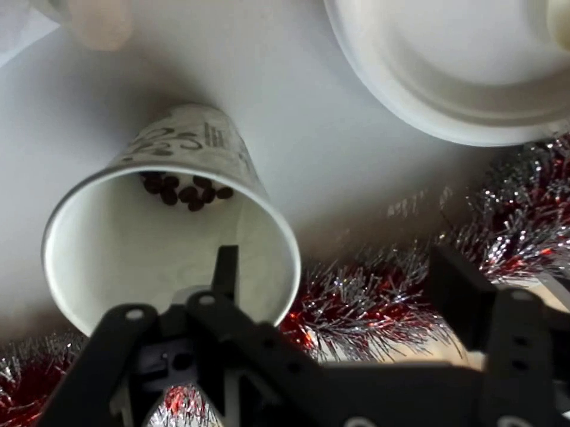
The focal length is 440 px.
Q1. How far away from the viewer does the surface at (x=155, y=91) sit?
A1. Roughly 0.229 m from the viewpoint.

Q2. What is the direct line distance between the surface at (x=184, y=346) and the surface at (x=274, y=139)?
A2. About 0.161 m, straight-line.

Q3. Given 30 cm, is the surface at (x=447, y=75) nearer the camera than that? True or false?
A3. true

